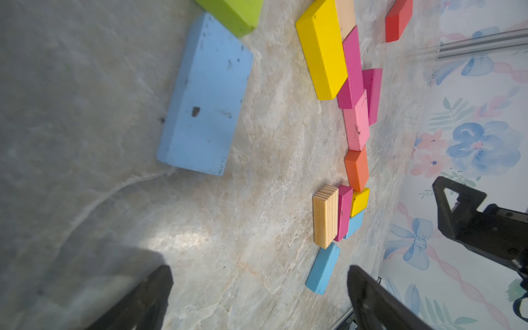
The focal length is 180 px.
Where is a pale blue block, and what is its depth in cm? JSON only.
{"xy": [205, 97], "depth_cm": 7.8}
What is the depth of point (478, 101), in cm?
51.4
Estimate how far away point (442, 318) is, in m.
0.497
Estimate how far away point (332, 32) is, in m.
0.131
